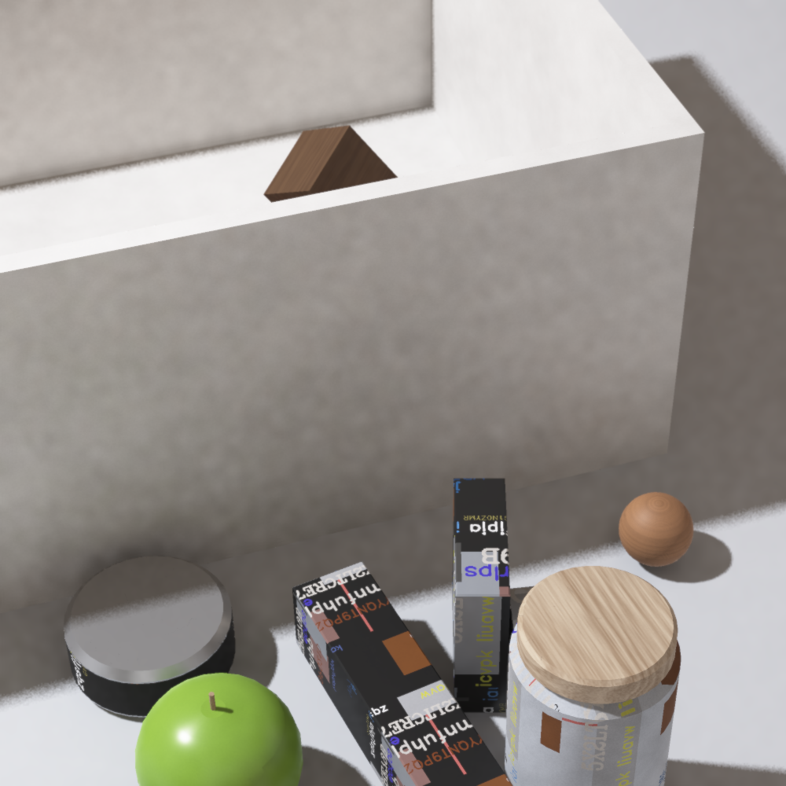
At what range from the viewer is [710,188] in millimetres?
1258

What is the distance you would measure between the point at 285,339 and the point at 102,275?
10.5cm

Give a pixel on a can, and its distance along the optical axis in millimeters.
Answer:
(147, 631), 921 millimeters

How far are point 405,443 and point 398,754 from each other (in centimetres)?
19.8

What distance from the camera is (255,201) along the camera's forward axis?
1249 mm

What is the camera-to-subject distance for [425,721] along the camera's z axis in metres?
0.865

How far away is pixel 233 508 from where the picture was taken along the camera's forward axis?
98.3cm

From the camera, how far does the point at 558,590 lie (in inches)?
31.51

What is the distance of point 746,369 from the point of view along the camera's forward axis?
1.117 m

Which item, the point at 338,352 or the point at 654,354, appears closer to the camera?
the point at 338,352

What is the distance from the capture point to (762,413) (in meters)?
1.087

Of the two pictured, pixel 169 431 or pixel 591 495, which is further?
pixel 591 495

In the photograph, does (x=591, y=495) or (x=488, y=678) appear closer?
(x=488, y=678)

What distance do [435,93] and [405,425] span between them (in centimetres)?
40.9

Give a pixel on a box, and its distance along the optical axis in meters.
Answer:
(480, 594), 0.866 meters

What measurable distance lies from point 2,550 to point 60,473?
0.187 feet

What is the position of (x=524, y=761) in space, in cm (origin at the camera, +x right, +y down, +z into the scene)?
(5.8, 16.3, 81.6)

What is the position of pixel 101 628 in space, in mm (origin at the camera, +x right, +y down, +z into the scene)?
(-146, 118, 923)

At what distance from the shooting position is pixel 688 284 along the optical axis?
1179 mm
